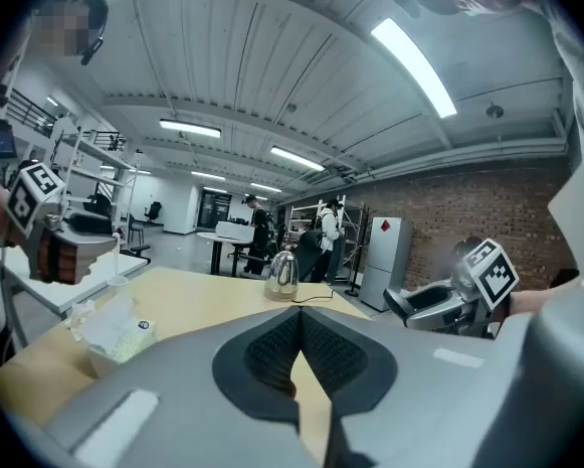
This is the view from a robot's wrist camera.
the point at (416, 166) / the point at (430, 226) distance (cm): 107
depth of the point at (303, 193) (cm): 504
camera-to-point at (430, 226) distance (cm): 202
